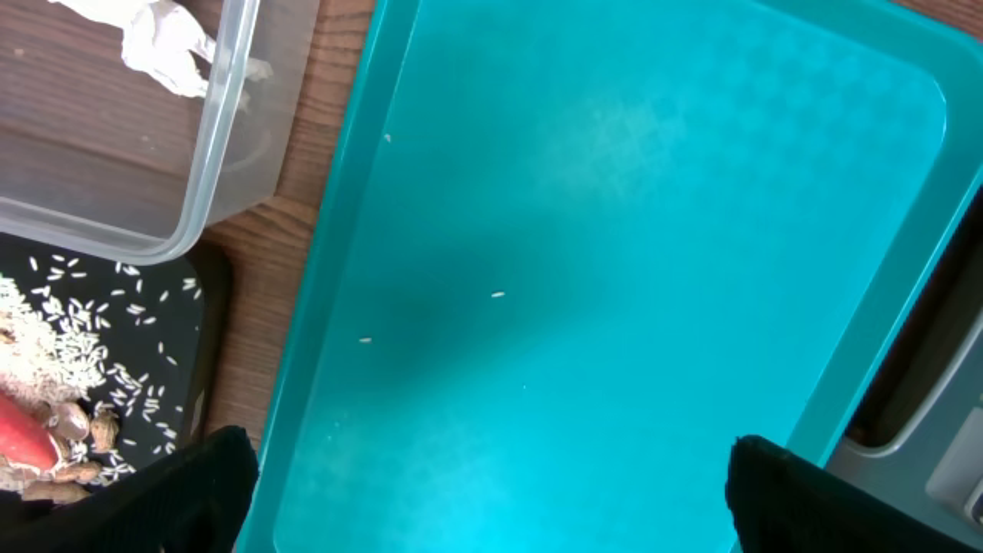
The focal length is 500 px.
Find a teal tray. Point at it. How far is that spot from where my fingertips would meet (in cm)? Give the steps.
Where the fingertips would meet: pixel (487, 454), depth ≈ 9.5 cm
Teal tray: pixel (678, 168), depth ≈ 25.2 cm
Forward = object depth − fingertip depth = 25.2 − 9.5 = 15.7 cm
Right of the fingertips ≈ 9.5 cm
Down from the fingertips ≈ -8.9 cm
Straight-line distance = √(forward² + right² + down²) = √(15.7² + 9.5² + (-8.9)²) = 20.4 cm
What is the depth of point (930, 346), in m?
0.272
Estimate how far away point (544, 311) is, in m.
0.267
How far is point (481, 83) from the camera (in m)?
0.240
